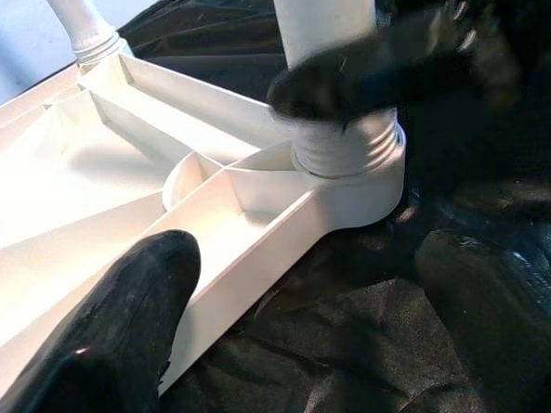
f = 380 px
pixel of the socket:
(345, 150)
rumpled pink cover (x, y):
rumpled pink cover not visible
